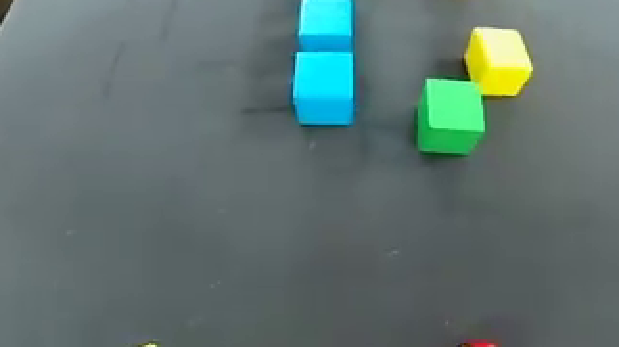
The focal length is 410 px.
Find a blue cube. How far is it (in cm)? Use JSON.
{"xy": [322, 87], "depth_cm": 20.0}
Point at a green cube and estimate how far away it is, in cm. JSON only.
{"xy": [447, 119], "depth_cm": 19.0}
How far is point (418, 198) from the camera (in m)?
0.210
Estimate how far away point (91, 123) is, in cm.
24.4
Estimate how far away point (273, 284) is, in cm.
20.3
